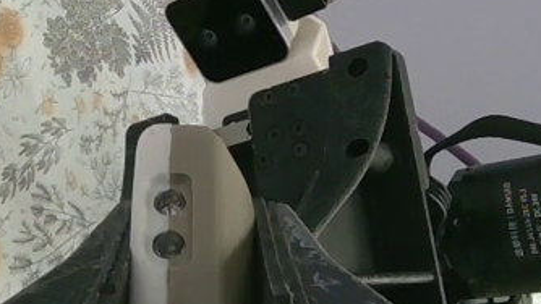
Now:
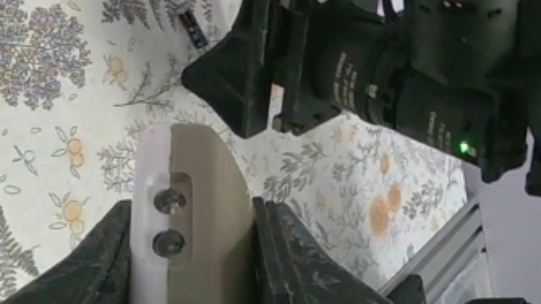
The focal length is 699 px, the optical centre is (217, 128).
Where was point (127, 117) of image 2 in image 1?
out of view
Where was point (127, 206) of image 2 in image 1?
on the gripper
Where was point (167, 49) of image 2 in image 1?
out of view
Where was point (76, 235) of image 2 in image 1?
out of view
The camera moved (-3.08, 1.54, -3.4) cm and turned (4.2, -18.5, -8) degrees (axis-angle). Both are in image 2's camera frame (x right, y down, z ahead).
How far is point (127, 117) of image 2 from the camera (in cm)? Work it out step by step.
Match in image 1: out of view, so can't triangulate
Estimated depth ≈ 43.3 cm
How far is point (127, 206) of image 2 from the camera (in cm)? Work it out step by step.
Match in image 1: it moves with the camera, so can't triangulate
Estimated depth ≈ 13.6 cm
